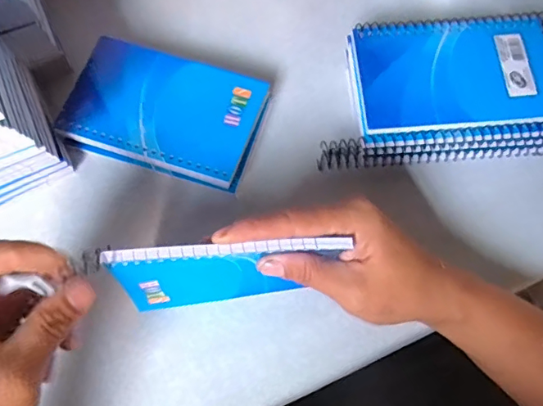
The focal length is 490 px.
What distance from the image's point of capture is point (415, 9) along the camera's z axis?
0.405 metres

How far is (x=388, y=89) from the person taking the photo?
33.9cm

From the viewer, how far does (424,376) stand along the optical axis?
39.7 cm

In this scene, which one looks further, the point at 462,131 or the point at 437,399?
the point at 437,399

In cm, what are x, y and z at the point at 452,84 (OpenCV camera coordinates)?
(12.2, -7.9, 33.9)

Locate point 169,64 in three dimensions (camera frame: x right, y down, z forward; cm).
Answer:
(-7.3, -9.9, 35.6)

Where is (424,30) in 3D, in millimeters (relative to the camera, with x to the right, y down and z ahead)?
(107, -121, 355)

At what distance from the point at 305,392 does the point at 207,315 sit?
0.078 meters

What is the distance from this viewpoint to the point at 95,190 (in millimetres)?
351

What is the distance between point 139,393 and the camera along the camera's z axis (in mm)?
303

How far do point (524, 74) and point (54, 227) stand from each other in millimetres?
338

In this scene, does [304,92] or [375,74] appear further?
[304,92]

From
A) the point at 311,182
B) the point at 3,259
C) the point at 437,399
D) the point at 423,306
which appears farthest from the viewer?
the point at 437,399

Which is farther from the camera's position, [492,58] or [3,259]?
[492,58]

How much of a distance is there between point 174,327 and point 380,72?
8.64 inches

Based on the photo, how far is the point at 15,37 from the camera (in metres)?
0.336

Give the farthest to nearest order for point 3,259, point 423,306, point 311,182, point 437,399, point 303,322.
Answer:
1. point 437,399
2. point 311,182
3. point 303,322
4. point 423,306
5. point 3,259

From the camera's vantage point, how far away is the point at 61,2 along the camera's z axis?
0.396 meters

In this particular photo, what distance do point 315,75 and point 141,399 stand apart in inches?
10.30

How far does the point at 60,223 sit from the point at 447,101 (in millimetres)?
278

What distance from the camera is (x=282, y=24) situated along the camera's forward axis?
40.3 centimetres

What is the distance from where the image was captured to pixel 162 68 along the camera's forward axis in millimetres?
356

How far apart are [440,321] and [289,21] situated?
26.0cm
